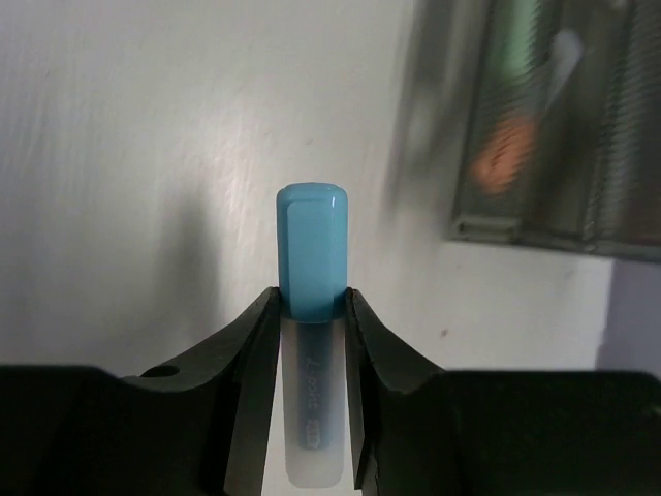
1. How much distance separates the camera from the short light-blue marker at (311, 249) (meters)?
0.130
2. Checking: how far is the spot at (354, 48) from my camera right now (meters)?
0.271
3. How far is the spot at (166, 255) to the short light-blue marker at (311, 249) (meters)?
0.136
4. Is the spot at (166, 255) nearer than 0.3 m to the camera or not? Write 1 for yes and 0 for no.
1
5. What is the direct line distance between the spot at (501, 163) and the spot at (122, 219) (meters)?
0.219
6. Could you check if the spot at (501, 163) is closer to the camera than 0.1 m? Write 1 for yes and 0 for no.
0
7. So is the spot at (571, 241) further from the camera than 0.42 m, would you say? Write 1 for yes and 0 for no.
0
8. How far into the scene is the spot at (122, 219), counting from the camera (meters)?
0.221
